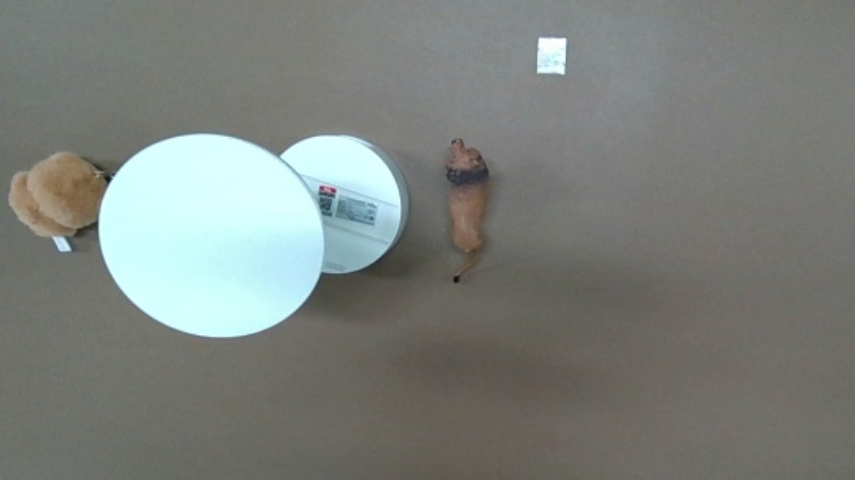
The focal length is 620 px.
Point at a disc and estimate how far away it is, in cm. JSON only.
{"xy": [210, 232], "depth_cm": 34.0}
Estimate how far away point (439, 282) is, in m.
0.567
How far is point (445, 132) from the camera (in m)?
0.538
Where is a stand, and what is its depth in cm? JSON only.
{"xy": [352, 202], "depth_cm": 52.6}
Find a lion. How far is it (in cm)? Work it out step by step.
Pixel: (468, 205)
Edges: (450, 204), (488, 200)
Span in pixels = √((488 − 450)² + (204 − 200)²) = 38 px
True span ≈ 3.1 cm
Distance = focal length × true span ÷ span in pixels = 620 × 3.1 ÷ 38 = 50.6 cm
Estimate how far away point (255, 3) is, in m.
0.515
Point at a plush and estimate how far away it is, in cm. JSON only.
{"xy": [53, 191], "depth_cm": 51.3}
